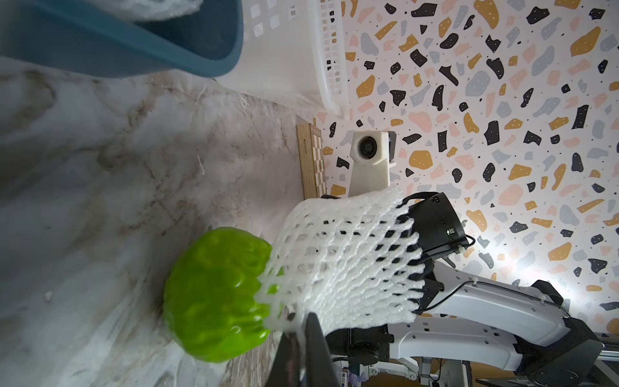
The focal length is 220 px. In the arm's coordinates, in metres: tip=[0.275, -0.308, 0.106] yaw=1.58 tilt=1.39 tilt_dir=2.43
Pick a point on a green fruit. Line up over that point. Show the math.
Green fruit: pixel (213, 316)
Going straight down, the gripper lands at: (202, 320)
Offset right in the picture: about 0.002 m
Offset up in the picture: about 0.001 m
Picture right, in the arm's axes = (cos(yaw), sin(yaw)) = (cos(1.58), sin(1.58)) = (-0.009, 1.000)
Picture up, in the arm's axes = (-sin(yaw), cos(yaw)) = (-1.000, -0.009)
Move = offset right * picture right + offset up * picture up = 0.002 * (-0.009, 1.000) + 0.001 * (-1.000, -0.009) = (-0.001, 0.002) m
Goal = tip + move = (0.275, -0.308) + (-0.001, 0.002) = (0.274, -0.306) m
Length of the move = sqrt((-0.001)^2 + 0.002^2) = 0.002 m
Lined up before moving (within 0.02 m)? 0.002 < 0.02, so yes
